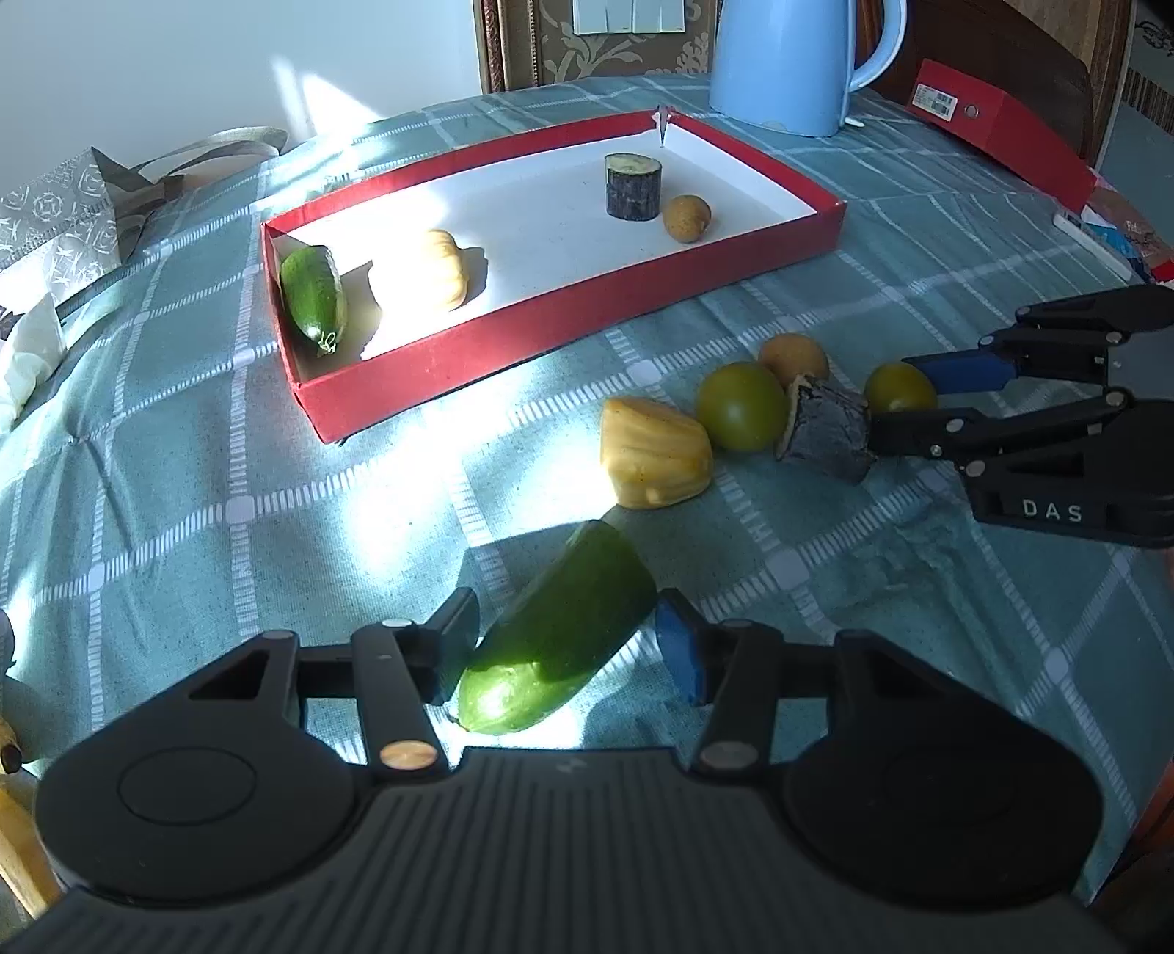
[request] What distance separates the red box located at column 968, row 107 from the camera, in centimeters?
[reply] Looks like 45.2cm.
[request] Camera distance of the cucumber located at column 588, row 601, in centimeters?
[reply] Close to 13.9cm.
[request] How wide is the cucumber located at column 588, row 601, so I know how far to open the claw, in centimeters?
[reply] Approximately 2.8cm.
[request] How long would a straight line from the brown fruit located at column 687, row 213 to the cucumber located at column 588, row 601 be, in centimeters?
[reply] approx 23.3cm
